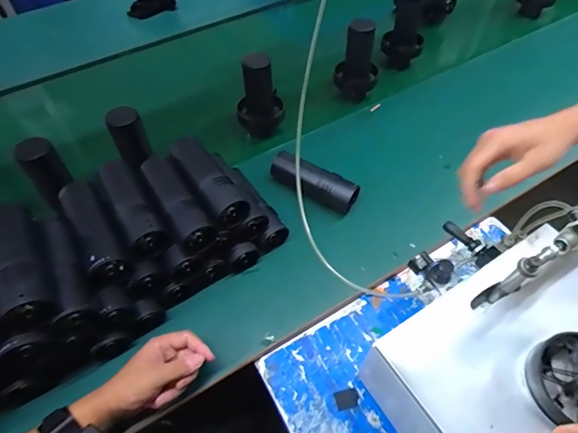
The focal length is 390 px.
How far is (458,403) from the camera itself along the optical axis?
416 mm

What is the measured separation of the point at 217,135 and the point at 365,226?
1.409 ft

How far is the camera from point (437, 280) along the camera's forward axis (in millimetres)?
523

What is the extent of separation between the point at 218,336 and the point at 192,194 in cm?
21.8

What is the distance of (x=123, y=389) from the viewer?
0.484 metres

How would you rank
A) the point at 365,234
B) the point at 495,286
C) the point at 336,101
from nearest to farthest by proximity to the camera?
the point at 495,286
the point at 365,234
the point at 336,101

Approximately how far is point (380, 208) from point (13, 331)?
1.914 ft

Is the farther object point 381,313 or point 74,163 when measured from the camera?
point 74,163

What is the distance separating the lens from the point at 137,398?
1.580 feet

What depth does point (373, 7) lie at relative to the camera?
1382 mm

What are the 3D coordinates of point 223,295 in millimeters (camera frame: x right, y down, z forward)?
(-105, 127, 632)

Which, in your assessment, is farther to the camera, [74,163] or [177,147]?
[74,163]

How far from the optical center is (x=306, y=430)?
535mm

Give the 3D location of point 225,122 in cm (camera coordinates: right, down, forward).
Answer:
(-15.0, -22.2, 92.1)

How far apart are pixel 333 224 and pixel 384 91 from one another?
18.49 inches

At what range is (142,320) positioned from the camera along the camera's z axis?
1.869ft

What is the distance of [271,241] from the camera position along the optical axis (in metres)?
0.668

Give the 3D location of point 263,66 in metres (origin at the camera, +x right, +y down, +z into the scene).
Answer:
(-0.047, -0.279, 0.729)

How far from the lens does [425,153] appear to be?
0.805 meters

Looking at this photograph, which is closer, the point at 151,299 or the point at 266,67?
the point at 151,299

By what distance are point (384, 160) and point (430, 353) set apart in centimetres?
43.6

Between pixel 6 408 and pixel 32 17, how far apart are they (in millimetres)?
935

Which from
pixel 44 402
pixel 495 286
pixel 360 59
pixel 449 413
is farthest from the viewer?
pixel 360 59
